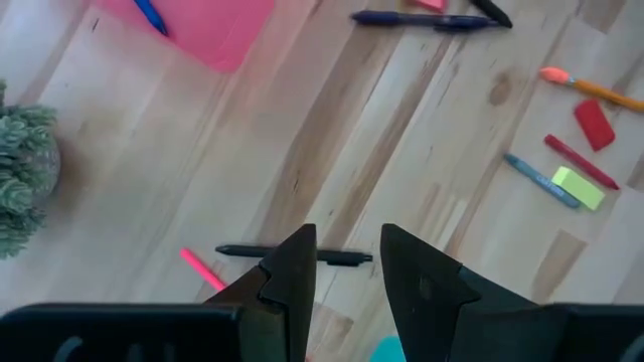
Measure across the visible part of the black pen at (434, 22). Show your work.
Physical size ≈ 14.4 cm
Endpoints: (351, 17), (499, 26)
Size in pixels = √((499 - 351)² + (26 - 17)²) = 148 px
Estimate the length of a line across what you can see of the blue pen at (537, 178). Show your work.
Physical size ≈ 8.8 cm
Endpoints: (505, 155), (577, 206)
Size in pixels = √((577 - 505)² + (206 - 155)²) = 88 px
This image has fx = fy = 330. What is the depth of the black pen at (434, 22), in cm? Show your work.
Depth = focal length × physical size / size in pixels = 330 × 14.4 / 148 = 32.1 cm
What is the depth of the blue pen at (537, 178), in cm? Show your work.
Depth = focal length × physical size / size in pixels = 330 × 8.8 / 88 = 33.0 cm
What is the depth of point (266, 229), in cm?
30.9
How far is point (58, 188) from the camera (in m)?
0.299
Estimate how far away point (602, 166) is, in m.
0.321
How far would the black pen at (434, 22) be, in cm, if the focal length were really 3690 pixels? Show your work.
Depth = focal length × physical size / size in pixels = 3690 × 14.4 / 148 = 359.0 cm
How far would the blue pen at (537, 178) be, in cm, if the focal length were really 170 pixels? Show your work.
Depth = focal length × physical size / size in pixels = 170 × 8.8 / 88 = 17.0 cm
